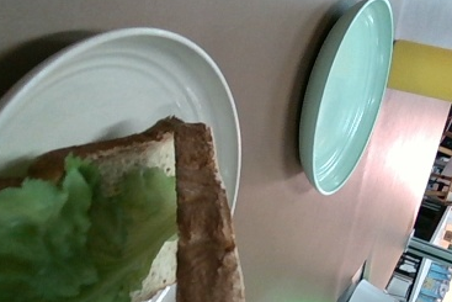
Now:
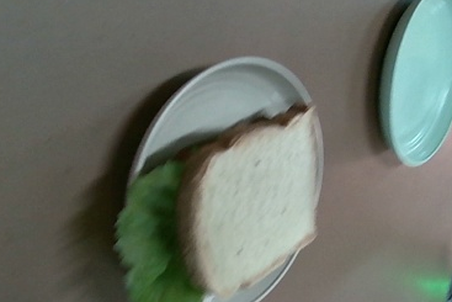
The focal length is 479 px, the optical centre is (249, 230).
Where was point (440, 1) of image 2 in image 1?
[372, 16]
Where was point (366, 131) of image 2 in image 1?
[282, 150]
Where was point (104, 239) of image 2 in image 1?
out of view
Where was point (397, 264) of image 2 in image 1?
[290, 298]
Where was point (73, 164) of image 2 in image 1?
out of view
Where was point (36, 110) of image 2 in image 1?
out of view
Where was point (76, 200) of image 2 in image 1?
out of view
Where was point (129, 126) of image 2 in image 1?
out of view
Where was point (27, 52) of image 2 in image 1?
out of view
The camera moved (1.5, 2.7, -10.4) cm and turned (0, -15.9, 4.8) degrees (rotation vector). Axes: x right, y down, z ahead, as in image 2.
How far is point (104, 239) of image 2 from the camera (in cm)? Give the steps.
In image 1: out of view, so can't triangulate
Depth ≈ 31.0 cm
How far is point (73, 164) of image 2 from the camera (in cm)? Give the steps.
In image 1: out of view, so can't triangulate
Depth ≈ 27.9 cm
